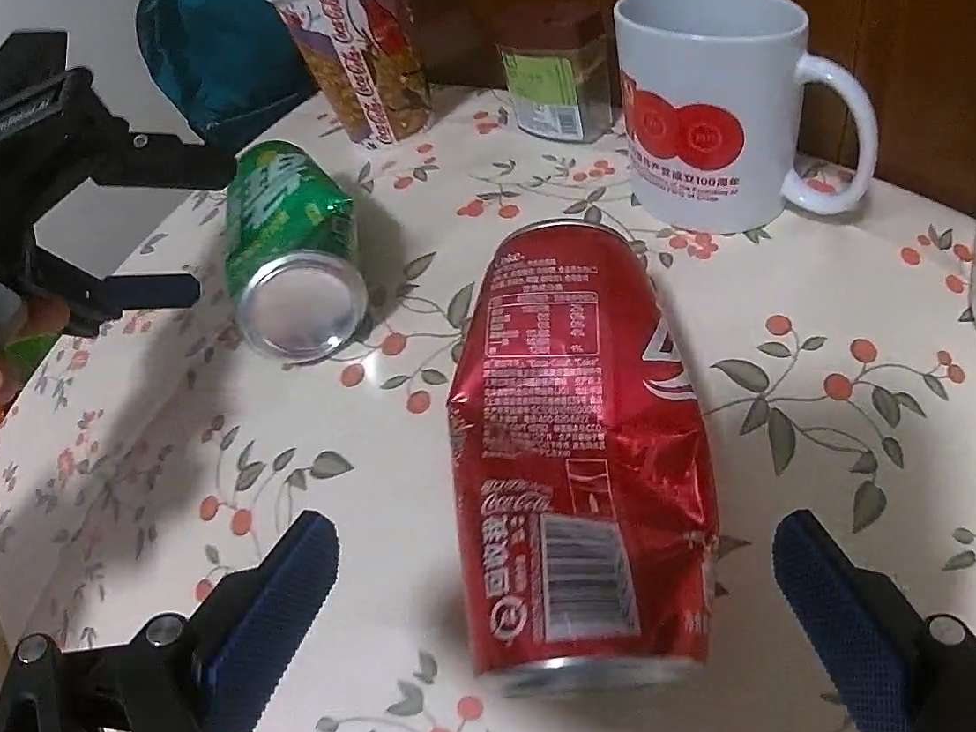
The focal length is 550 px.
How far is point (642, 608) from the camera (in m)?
0.12
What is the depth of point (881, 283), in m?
0.22
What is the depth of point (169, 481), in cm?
21.6
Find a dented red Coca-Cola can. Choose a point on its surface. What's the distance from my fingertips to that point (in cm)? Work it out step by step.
Where the fingertips would meet: pixel (556, 515), depth: about 12.9 cm
Dented red Coca-Cola can: pixel (579, 460), depth: about 14.8 cm
Ahead = object depth - fingertip depth = 14.8 - 12.9 = 1.9 cm
Right of the fingertips: about 0.6 cm
Down from the fingertips: about -1.1 cm
Total distance = sqrt(ahead^2 + right^2 + down^2) = sqrt(1.9^2 + 0.6^2 + (-1.1)^2) = 2.3 cm
